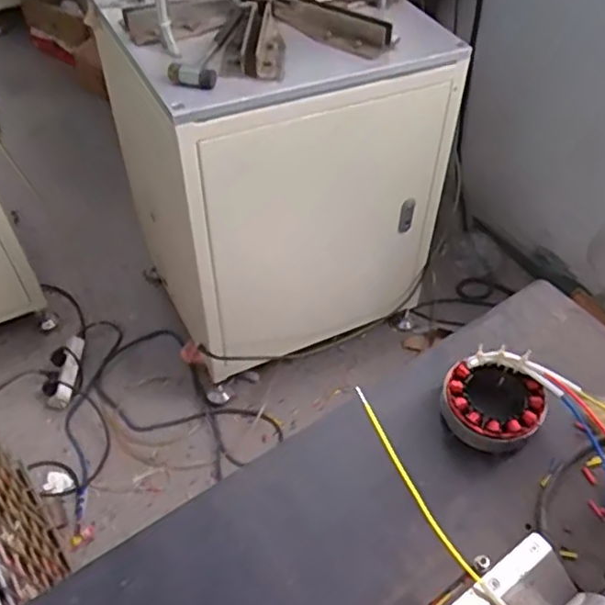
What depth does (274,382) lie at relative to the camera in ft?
4.965

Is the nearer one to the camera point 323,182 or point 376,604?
point 376,604

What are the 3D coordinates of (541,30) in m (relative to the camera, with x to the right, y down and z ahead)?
(0.616, -0.700, 1.662)

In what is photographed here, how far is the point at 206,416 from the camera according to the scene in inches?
57.67

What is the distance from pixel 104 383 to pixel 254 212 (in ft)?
2.099

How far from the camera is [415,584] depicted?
461 mm

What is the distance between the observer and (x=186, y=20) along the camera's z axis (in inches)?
42.91

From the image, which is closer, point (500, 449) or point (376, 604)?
point (376, 604)

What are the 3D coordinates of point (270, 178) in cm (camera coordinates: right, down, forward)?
(-5.5, -21.3, 112.3)

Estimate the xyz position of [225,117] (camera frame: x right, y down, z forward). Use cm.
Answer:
(-11.6, -27.8, 99.2)

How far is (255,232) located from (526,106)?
40.02 inches

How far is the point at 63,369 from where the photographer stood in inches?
58.88

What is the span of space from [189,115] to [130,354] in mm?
785

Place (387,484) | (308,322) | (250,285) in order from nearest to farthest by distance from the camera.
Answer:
(387,484), (250,285), (308,322)

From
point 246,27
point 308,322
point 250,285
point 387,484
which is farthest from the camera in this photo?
point 308,322

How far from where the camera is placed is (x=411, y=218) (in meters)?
1.342

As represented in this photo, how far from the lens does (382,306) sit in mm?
1486

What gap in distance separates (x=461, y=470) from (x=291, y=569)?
165mm

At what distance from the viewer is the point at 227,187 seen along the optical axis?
1.085 metres

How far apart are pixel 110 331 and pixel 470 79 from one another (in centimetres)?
116.7

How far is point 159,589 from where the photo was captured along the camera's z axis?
471 mm

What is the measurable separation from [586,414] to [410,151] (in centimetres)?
78.0

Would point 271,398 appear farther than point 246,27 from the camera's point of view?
Yes
